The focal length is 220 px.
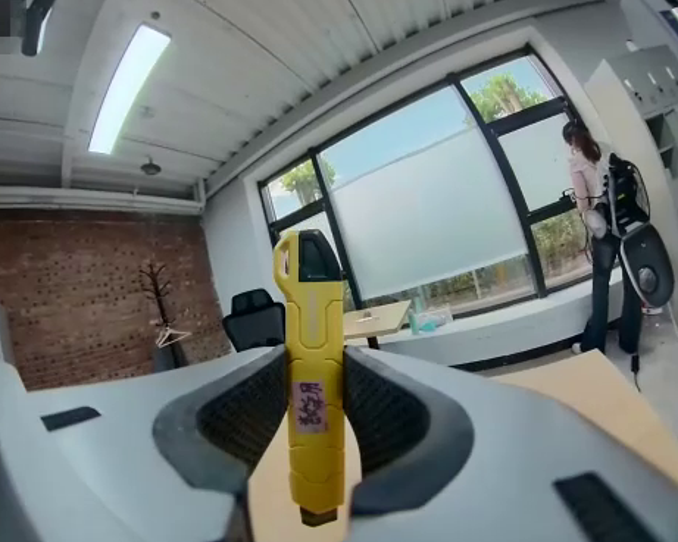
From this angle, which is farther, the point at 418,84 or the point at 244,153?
the point at 244,153

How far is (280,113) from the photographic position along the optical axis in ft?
6.593

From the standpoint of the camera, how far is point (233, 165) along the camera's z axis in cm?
249.3

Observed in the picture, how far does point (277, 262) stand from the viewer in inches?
4.39

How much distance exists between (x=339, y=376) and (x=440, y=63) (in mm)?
2515

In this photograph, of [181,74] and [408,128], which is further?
[408,128]

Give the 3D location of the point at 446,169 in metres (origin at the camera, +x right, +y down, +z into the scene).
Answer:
(1.031, -0.928, 1.891)

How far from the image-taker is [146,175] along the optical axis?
6.821 ft

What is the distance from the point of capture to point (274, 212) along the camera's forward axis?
2817mm

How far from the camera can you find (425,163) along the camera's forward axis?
6.432ft

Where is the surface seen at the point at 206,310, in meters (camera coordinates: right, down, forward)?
(-1.879, 0.610, 2.905)

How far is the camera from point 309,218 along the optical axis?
2.561 metres

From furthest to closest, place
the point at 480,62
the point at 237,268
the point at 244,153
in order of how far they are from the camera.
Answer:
1. the point at 237,268
2. the point at 244,153
3. the point at 480,62

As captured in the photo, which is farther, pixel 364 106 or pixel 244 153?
pixel 244 153

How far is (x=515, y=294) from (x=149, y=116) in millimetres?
3739

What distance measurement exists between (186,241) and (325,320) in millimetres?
3515

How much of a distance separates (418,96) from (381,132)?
53.9cm

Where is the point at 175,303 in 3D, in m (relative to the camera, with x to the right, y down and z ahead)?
(-2.127, 0.478, 2.525)

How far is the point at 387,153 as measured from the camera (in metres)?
2.096

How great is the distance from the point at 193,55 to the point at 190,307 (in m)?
2.883

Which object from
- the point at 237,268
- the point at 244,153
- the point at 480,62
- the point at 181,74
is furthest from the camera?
the point at 237,268

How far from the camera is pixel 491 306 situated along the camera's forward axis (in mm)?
1892

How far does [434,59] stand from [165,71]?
7.463 feet
